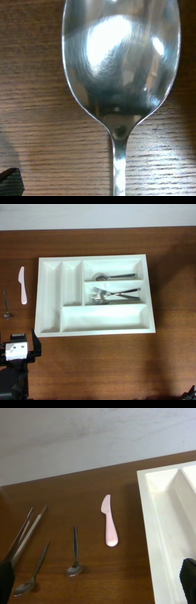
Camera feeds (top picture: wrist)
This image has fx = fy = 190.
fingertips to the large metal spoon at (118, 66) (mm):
55
